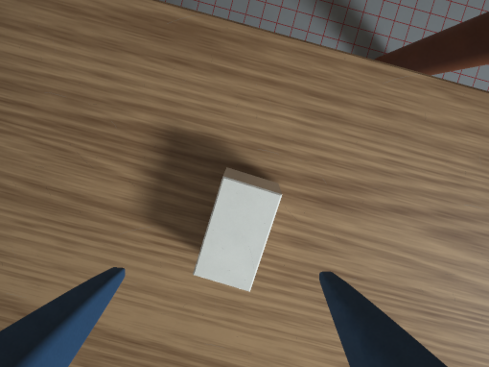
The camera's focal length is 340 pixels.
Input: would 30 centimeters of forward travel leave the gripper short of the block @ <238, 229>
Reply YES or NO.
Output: NO
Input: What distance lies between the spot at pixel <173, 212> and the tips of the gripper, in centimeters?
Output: ~18.2 centimeters
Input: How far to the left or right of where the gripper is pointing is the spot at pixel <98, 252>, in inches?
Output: left by 5.3 inches
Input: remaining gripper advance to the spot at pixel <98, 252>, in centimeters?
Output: ~17.1 centimeters
